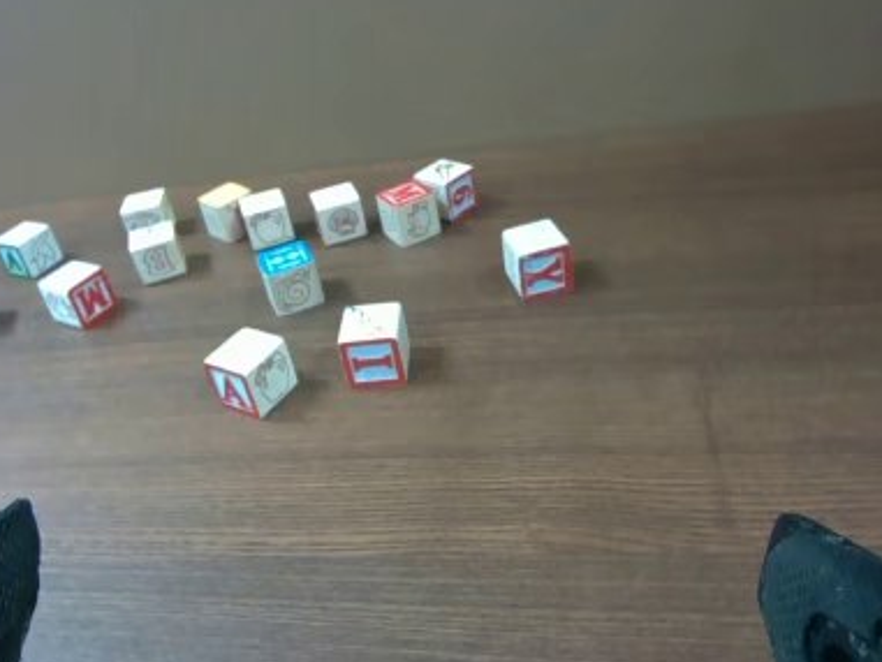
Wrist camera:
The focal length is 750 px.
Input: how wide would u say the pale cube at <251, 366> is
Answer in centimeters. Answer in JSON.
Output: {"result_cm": 4.5}
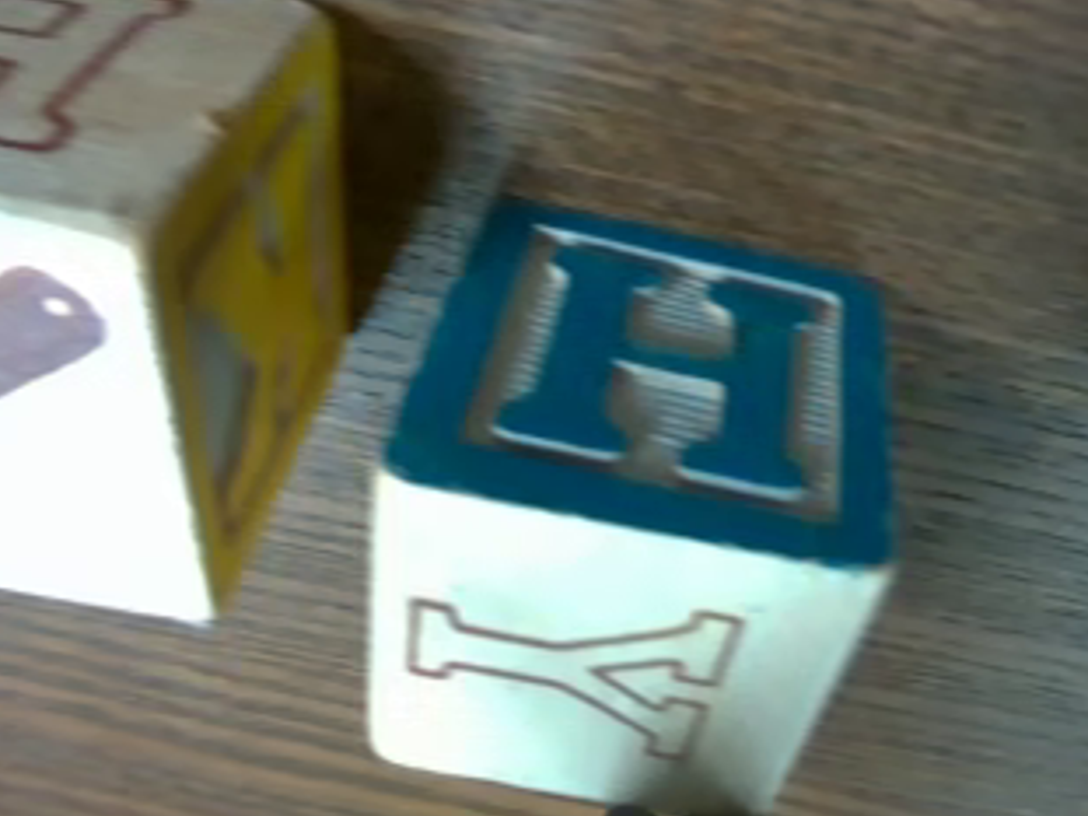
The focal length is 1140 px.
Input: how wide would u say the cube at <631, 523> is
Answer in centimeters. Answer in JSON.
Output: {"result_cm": 3.0}
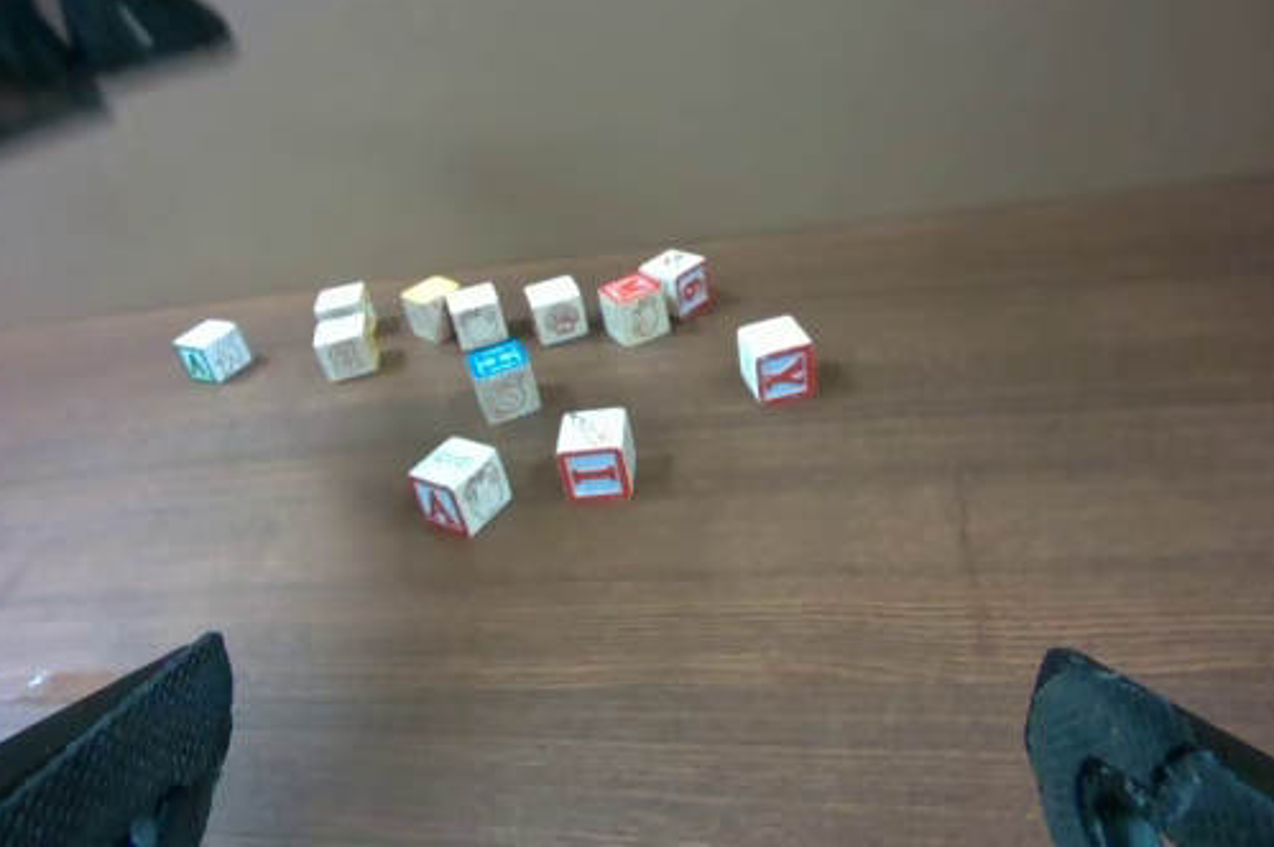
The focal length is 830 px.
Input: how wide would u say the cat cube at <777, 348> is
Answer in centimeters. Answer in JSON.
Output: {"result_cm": 3.6}
